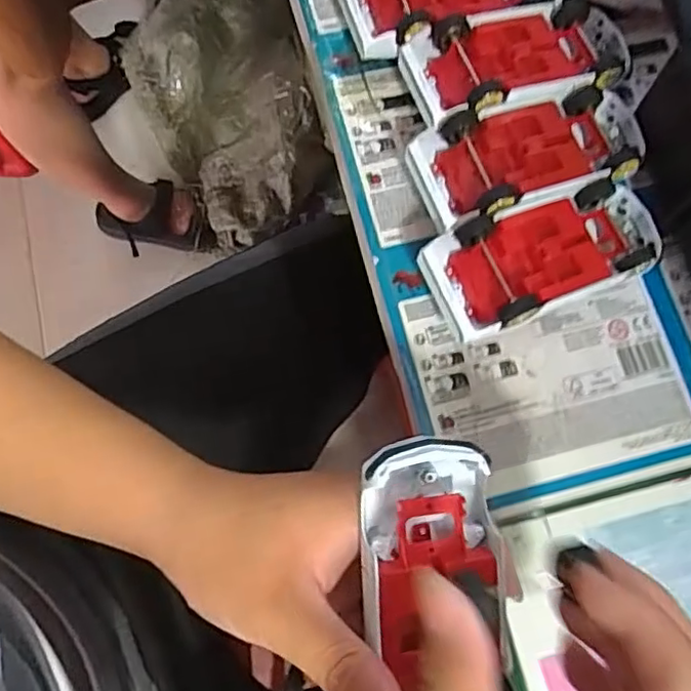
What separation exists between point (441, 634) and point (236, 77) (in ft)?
3.347

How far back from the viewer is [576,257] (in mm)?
320

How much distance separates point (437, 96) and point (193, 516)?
0.247 m

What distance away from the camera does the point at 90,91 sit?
3.631ft

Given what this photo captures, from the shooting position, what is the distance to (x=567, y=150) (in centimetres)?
33.3

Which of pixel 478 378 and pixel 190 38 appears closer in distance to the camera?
pixel 478 378

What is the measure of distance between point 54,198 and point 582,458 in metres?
1.047

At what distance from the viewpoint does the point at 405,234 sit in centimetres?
34.8

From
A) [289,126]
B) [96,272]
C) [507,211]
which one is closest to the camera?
[507,211]

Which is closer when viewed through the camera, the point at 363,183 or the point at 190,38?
the point at 363,183

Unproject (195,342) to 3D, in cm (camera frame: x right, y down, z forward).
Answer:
(-12.9, -0.2, 54.4)

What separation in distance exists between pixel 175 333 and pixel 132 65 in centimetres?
73.3

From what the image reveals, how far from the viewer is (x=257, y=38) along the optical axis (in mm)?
1026

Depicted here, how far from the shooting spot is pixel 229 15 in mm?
1021

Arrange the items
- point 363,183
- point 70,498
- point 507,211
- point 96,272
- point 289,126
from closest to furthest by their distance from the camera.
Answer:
point 70,498
point 507,211
point 363,183
point 289,126
point 96,272

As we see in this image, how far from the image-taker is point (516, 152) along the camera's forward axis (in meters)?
0.332

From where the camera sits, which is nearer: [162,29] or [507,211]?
[507,211]

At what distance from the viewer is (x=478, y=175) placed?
1.117 ft

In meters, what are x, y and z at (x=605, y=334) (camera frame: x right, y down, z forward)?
(0.138, -0.006, 0.338)

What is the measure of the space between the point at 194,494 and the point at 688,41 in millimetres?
305

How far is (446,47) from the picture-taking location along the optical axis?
35.0cm

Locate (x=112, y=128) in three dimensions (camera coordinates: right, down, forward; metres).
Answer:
(-0.412, -0.383, 1.121)

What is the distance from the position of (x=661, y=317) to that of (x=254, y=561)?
0.248 metres
